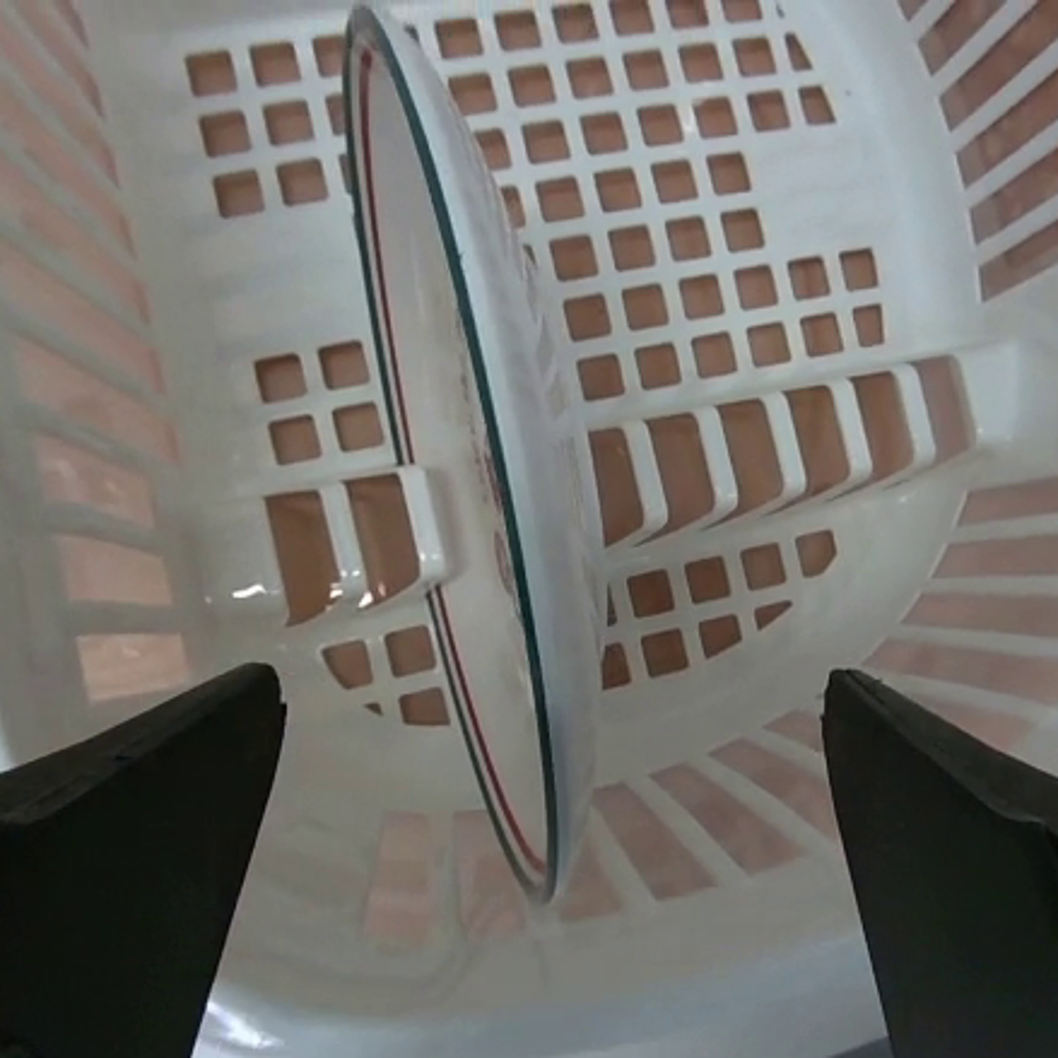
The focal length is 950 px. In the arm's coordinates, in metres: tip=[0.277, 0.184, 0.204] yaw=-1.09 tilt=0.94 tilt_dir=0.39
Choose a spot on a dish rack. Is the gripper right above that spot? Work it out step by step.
Dish rack: at (945, 336)
Going straight down, the gripper lands at: (547, 693)
Offset right in the picture ≈ 0.161 m
Offset up in the picture ≈ 0.119 m
Picture right, in the arm's axes = (cos(yaw), sin(yaw)) = (cos(-1.09), sin(-1.09)) = (0.462, -0.887)
Picture up, in the arm's axes = (-sin(yaw), cos(yaw)) = (0.887, 0.462)
Move = offset right × picture right + offset up × picture up = 0.161 × (0.462, -0.887) + 0.119 × (0.887, 0.462) = (0.180, -0.088) m
Target = tip + move = (0.277, 0.184) + (0.180, -0.088) = (0.457, 0.096) m
Length of the move = √(0.180² + (-0.088)²) = 0.200 m
Lined up (within 0.02 m)? 0.200 ≥ 0.02, so no
